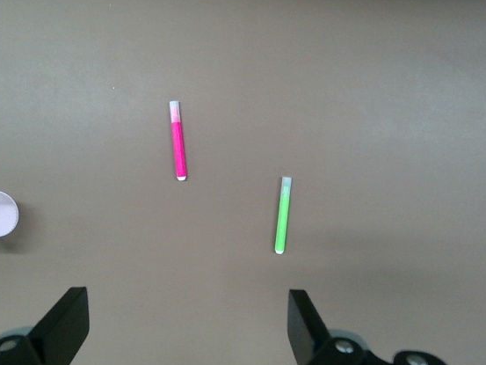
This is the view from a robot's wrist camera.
**If this picture were rotated 180 degrees, would the pink pen @ x=174, y=105 end up to the left or right of the green marker pen @ x=286, y=181? Return JSON.**
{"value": "right"}

**If this image were projected onto a thin screen and watched from behind the screen, would the pink pen @ x=174, y=105 appear to the left or right of the green marker pen @ x=286, y=181? Return JSON.**
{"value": "right"}

